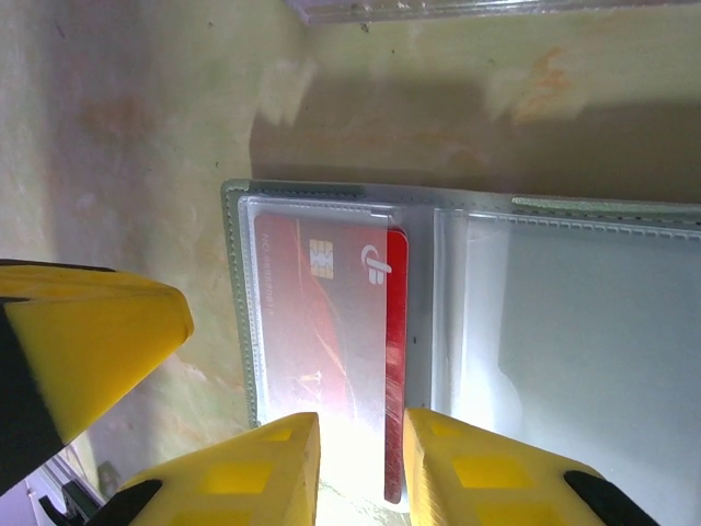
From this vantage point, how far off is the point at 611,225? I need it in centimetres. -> 8 centimetres
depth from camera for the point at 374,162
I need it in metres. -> 0.12 metres
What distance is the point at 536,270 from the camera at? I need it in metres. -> 0.09 metres
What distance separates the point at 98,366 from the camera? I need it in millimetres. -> 104 millimetres
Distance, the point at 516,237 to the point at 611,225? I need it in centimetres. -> 2 centimetres
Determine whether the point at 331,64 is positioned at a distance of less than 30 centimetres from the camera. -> yes
